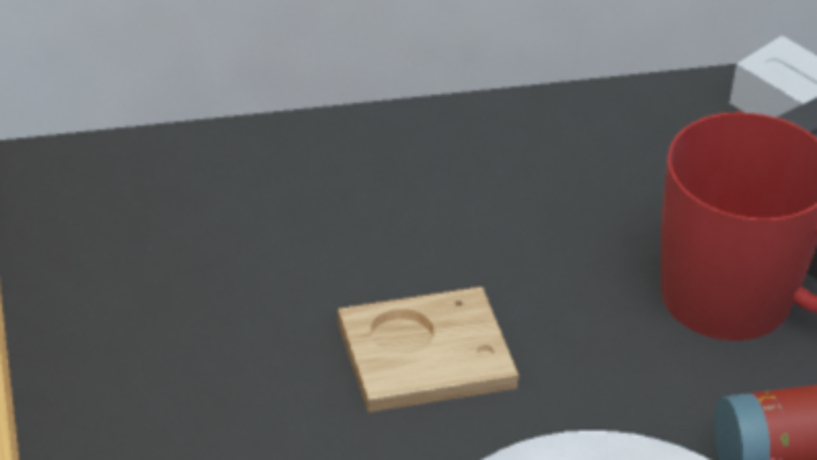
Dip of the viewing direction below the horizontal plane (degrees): 42
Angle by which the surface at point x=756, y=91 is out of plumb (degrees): 1
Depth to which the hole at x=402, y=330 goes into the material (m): 0.009
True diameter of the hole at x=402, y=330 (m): 0.037
